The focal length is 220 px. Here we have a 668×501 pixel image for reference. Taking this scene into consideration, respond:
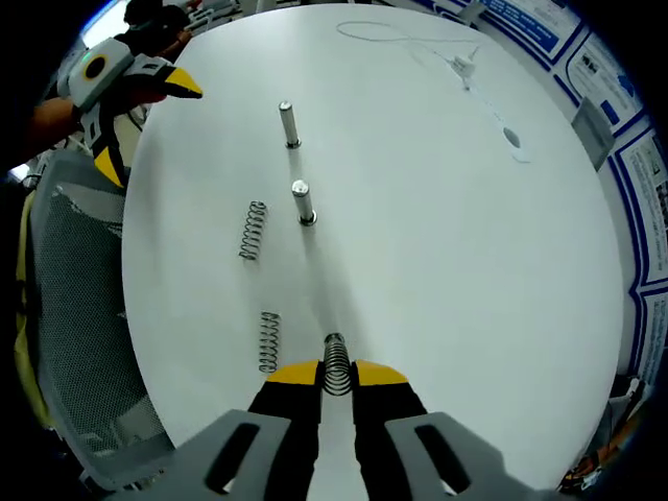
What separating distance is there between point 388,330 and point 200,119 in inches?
13.45

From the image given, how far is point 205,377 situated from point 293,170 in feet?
0.726

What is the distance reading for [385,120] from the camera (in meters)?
0.218

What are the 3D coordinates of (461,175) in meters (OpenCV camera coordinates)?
(0.141, -0.094, 0.210)

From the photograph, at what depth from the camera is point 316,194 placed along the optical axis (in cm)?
19.7

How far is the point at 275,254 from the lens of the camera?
18.6 centimetres

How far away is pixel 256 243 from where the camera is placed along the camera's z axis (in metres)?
0.186

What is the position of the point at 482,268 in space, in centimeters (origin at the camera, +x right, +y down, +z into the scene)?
(14.9, 1.0, 19.2)

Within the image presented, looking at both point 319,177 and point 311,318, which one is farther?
point 319,177

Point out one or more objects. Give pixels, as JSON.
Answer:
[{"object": "thin silvery coiled spring", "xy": [336, 358]}]

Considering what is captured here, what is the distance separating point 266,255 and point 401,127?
20.5 cm

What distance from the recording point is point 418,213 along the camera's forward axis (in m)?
0.198

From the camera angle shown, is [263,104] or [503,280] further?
[263,104]

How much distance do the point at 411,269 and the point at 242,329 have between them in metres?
0.158

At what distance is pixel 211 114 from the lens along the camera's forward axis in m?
0.213

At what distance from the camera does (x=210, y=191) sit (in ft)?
0.635

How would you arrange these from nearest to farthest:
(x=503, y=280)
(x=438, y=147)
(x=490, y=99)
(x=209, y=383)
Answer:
(x=209, y=383), (x=503, y=280), (x=438, y=147), (x=490, y=99)

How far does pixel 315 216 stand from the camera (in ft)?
0.622
